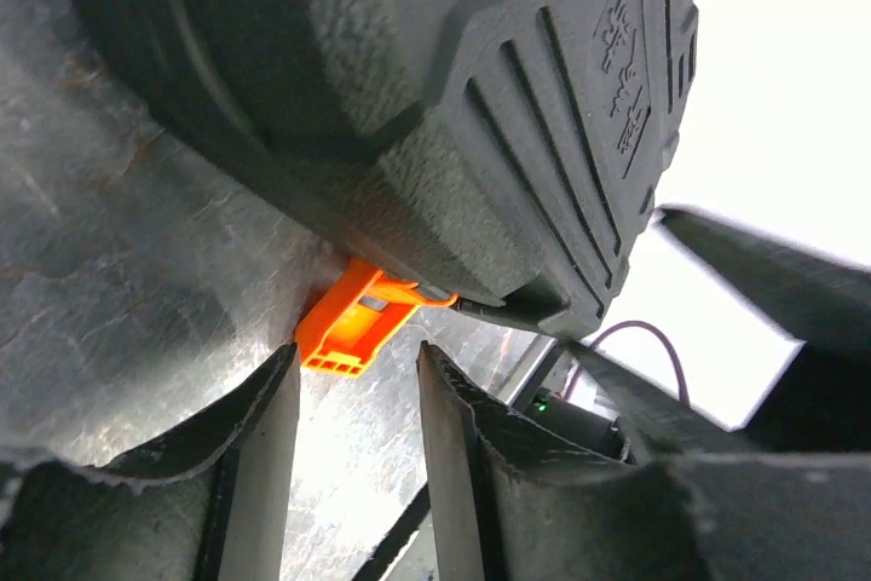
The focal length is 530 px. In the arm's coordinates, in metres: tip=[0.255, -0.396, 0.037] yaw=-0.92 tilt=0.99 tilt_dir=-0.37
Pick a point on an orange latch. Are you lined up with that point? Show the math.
Orange latch: at (352, 344)
Spot straight below the gripper: (289, 328)
Error right in the image ≈ 0.028 m
Error up in the image ≈ -0.018 m
Image right, in the arm's axes = (cos(yaw), sin(yaw)) = (cos(-0.92), sin(-0.92)) = (0.606, -0.796)
Image up, in the arm's axes = (-sin(yaw), cos(yaw)) = (0.796, 0.606)
Move = error right × image right + error up × image up = 0.028 × (0.606, -0.796) + (-0.018) × (0.796, 0.606) = (0.003, -0.033) m
Target = tip + move = (0.255, -0.396) + (0.003, -0.033) = (0.258, -0.429) m
Length of the move = √(0.003² + (-0.033)²) = 0.033 m
Lined up (within 0.02 m)? 0.033 ≥ 0.02, so no
